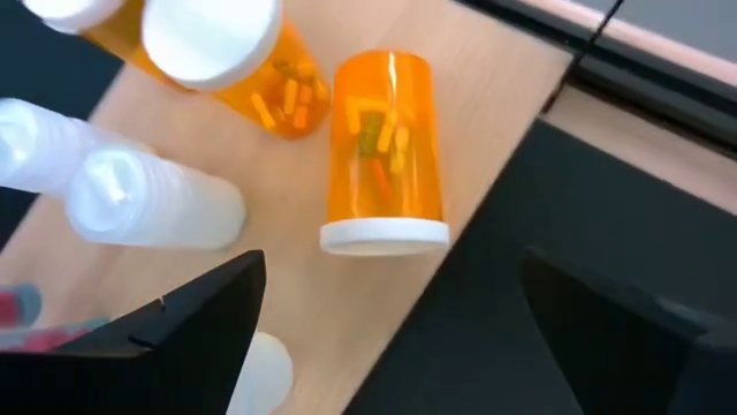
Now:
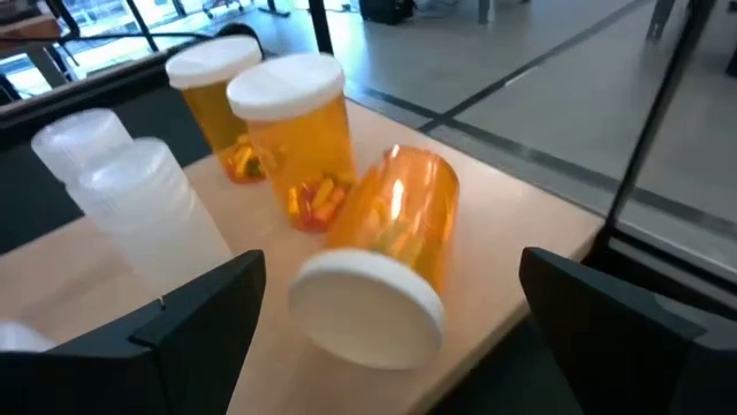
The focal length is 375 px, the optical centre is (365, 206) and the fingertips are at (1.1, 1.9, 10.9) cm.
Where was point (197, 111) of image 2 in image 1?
[100, 44]
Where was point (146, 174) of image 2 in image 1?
[142, 193]
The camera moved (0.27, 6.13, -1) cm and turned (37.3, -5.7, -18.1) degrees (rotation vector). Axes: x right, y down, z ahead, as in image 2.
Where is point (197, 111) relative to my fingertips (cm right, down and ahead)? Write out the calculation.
In image 1: (100, 44)
Lens distortion: small
Corrected for the turn = (100, 44) rotated by (-37.3, 5.7, 18.1) degrees = (193, 239)
Shift in y = 239 - 111 = 128 px
Pixels from centre = 239 - 206 = 33 px
Depth = (focal length * move down - pixels from centre * move ahead) / shift = (375 * 6.13 - 33 * (-1)) / 128 = (2298.75 - (-33)) / 128 = 2331.75 / 128 = 18.2 cm
Right of the camera = (x - centre x) * depth / focal length = (197 - 365) * 18.2 / 375 = -8.2 cm
Down from the camera = (y - centre y) * depth / focal length = (111 - 206) * 18.2 / 375 = -4.6 cm
Offset = (right, down, depth) - fingertips = (-8.2, -4.6, 18.2) - (1.1, 1.9, 10.9) = (-9.3, -6.5, 7.3) cm
If I closed now, would that point be between the fingertips? no
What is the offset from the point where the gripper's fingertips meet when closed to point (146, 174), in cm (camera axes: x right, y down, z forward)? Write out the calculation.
In image 1: (142, 193)
Lens distortion: small
Corrected for the turn = (142, 193) rotated by (-37.3, 5.7, 18.1) degrees = (138, 380)
Shift in y = 380 - 174 = 206 px
Pixels from centre = 380 - 206 = 174 px
Depth = (focal length * move down - pixels from centre * move ahead) / shift = (375 * 6.13 - 174 * (-1)) / 206 = (2298.75 - (-174)) / 206 = 2472.75 / 206 = 12.0 cm
Right of the camera = (x - centre x) * depth / focal length = (146 - 365) * 12.0 / 375 = -7.0 cm
Down from the camera = (y - centre y) * depth / focal length = (174 - 206) * 12.0 / 375 = -1.0 cm
Offset = (right, down, depth) - fingertips = (-7.0, -1.0, 12.0) - (1.1, 1.9, 10.9) = (-8.1, -2.9, 1.1) cm
If I closed now, would that point be between the fingertips? no
